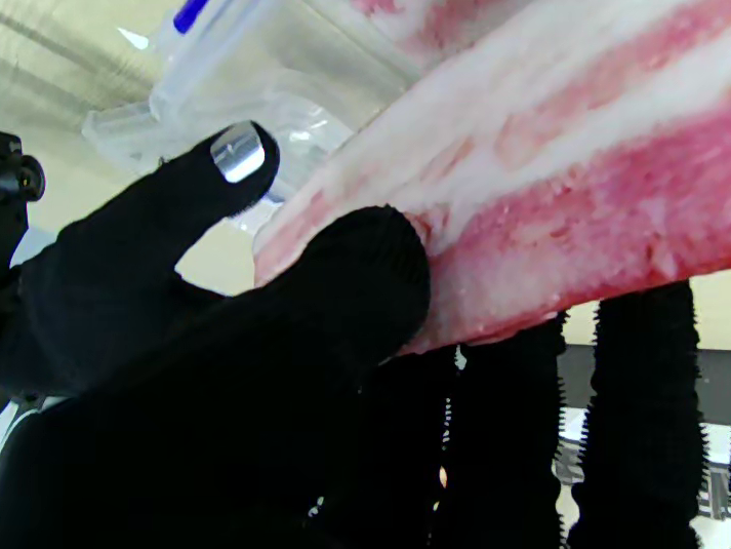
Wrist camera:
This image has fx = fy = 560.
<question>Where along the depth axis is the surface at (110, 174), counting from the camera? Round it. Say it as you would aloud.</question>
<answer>Forty-four centimetres</answer>
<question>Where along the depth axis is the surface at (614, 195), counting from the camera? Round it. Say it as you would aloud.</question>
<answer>Nine centimetres</answer>
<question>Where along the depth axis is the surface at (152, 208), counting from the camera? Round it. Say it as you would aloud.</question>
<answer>Eighteen centimetres</answer>
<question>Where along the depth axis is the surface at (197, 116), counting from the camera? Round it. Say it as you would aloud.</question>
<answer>Thirty-one centimetres</answer>
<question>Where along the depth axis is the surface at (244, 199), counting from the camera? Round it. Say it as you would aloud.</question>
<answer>Eighteen centimetres</answer>
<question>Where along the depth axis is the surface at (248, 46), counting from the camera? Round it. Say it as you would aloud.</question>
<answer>Twenty-four centimetres</answer>
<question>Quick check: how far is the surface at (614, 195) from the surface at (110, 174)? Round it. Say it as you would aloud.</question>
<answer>Forty-two centimetres</answer>
